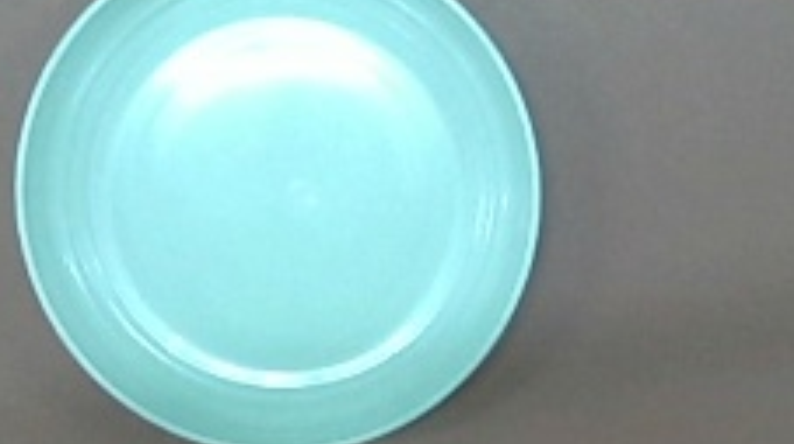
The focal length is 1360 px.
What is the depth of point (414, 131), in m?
0.518
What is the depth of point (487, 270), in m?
0.520
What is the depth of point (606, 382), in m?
0.541
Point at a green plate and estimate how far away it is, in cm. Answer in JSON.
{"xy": [278, 194], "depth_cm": 52.5}
